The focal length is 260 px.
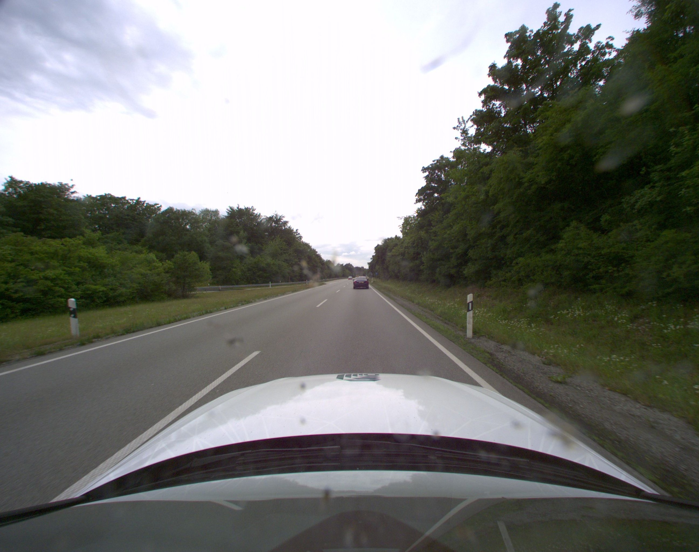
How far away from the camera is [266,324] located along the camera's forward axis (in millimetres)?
8527

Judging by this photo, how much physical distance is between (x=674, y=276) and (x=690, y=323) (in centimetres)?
139

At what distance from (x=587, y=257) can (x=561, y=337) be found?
3109 millimetres

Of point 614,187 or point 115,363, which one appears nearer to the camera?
point 115,363

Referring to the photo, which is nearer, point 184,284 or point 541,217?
point 541,217

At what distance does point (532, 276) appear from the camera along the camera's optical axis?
357 inches

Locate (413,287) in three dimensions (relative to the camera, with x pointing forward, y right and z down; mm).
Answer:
(29224, 6618, 1427)

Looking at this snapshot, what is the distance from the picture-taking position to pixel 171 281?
2504 centimetres

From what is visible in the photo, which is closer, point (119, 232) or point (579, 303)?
point (579, 303)

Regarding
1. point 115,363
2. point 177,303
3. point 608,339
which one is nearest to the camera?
point 115,363

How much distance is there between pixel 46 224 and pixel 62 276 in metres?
42.4

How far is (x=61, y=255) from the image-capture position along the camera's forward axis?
57.4 feet

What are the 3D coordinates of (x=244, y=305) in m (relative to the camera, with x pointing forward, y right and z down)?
(14.62, -6.13, 1.72)

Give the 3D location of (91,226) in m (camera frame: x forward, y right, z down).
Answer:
(50.99, -51.18, -9.23)

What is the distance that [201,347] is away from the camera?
5.82 meters

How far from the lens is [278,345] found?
19.1 ft

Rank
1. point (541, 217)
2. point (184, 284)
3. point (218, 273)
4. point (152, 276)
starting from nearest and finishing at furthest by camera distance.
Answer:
point (541, 217) < point (152, 276) < point (184, 284) < point (218, 273)

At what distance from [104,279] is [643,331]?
28.5m

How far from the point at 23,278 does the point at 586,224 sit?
2617 cm

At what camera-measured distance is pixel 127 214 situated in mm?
51878

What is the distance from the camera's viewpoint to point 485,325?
312 inches

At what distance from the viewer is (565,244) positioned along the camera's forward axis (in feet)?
27.8

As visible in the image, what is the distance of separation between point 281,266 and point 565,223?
59611mm
